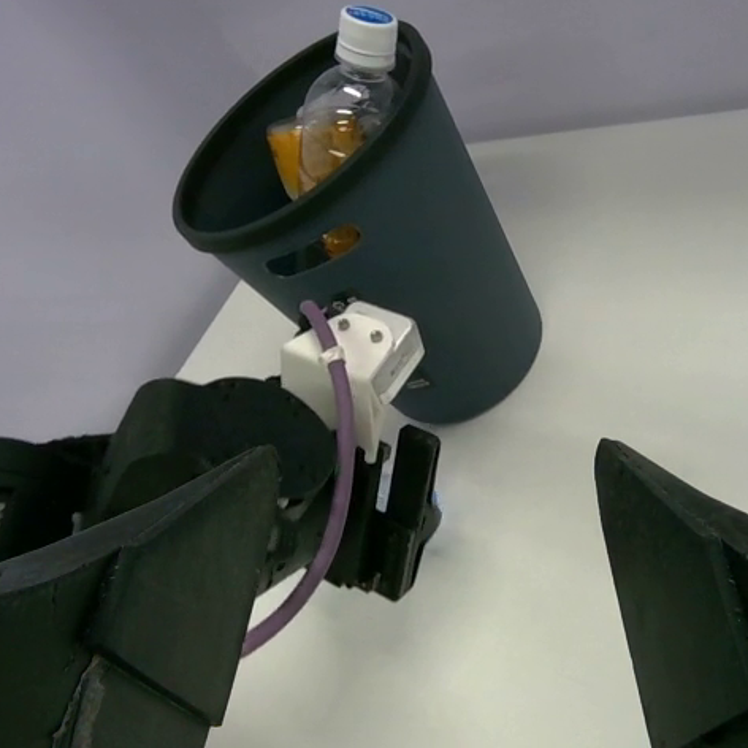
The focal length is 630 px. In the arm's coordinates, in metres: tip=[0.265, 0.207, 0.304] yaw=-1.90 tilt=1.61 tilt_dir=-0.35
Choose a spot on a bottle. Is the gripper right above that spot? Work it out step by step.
Bottle: pixel (347, 106)
Going straight down, the gripper lands at: (685, 724)
Gap right in the picture: about -0.064 m
Gap up in the picture: about 0.262 m
Picture right, in the arm's axes = (cos(yaw), sin(yaw)) = (cos(-1.90), sin(-1.90)) = (-0.323, -0.946)
Picture up, in the arm's axes = (-sin(yaw), cos(yaw)) = (0.946, -0.323)
Move = gap right * picture right + gap up * picture up = -0.064 * (-0.323, -0.946) + 0.262 * (0.946, -0.323) = (0.269, -0.024) m
New position = tip + move = (0.265, 0.207) + (0.269, -0.024) = (0.534, 0.183) m
Length of the move = sqrt(0.269^2 + (-0.024)^2) = 0.270 m
Lined up (within 0.02 m)? 0.270 >= 0.02, so no
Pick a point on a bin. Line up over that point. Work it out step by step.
Bin: pixel (431, 260)
Going straight down, the gripper lands at: (685, 724)
Gap right in the picture: about -0.063 m
Gap up in the picture: about 0.234 m
Picture right, in the arm's axes = (cos(yaw), sin(yaw)) = (cos(-1.90), sin(-1.90)) = (-0.323, -0.946)
Picture up, in the arm's axes = (-sin(yaw), cos(yaw)) = (0.946, -0.323)
Move = gap right * picture right + gap up * picture up = -0.063 * (-0.323, -0.946) + 0.234 * (0.946, -0.323) = (0.242, -0.016) m
New position = tip + move = (0.265, 0.207) + (0.242, -0.016) = (0.507, 0.191) m
Length of the move = sqrt(0.242^2 + (-0.016)^2) = 0.243 m
Lined up before the move (within 0.02 m)? 0.243 >= 0.02, so no
